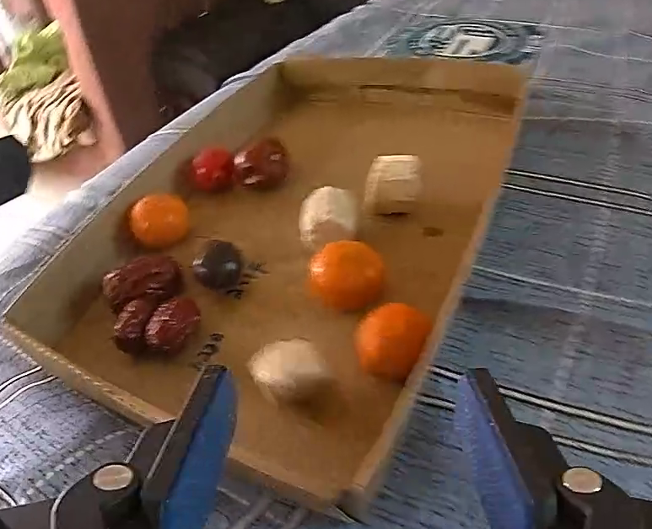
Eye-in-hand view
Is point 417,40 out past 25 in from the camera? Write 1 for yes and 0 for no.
0
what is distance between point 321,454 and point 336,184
6.9 in
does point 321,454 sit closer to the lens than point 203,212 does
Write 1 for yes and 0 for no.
1
